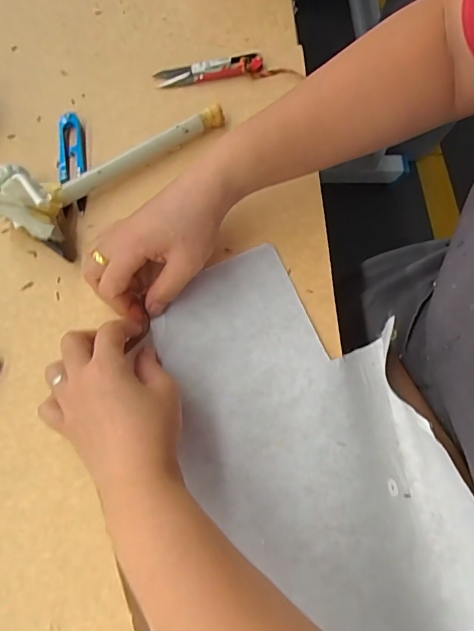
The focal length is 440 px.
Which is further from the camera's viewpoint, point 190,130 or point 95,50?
point 95,50

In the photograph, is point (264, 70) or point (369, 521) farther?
point (264, 70)

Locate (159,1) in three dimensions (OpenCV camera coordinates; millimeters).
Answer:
(-80, -323, 448)

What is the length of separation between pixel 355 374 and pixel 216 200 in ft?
0.552

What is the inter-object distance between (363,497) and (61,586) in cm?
20.8

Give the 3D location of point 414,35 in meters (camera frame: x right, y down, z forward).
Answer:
(0.118, -0.186, 0.290)

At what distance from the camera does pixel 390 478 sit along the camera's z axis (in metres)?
0.325

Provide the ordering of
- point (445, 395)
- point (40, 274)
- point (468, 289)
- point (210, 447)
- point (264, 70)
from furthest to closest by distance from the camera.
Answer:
1. point (264, 70)
2. point (40, 274)
3. point (210, 447)
4. point (445, 395)
5. point (468, 289)

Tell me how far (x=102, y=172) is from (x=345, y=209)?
33.5 centimetres

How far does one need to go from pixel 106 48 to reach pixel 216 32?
11.2cm

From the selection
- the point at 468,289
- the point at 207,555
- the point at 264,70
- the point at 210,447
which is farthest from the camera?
the point at 264,70

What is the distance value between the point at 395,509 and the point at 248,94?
386 mm

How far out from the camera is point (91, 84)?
16.38 inches

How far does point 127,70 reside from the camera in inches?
16.82

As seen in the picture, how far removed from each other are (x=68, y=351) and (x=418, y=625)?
296 millimetres

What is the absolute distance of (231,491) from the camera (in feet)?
0.987

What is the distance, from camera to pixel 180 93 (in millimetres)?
417

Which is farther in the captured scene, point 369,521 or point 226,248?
point 226,248

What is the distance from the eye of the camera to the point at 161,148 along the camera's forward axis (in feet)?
1.263

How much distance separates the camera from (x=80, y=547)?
0.291 metres

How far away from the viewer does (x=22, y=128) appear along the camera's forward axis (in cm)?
40.1

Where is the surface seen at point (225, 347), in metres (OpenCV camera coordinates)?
(-0.009, 0.025, 0.337)

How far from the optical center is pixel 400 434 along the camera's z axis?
1.122ft
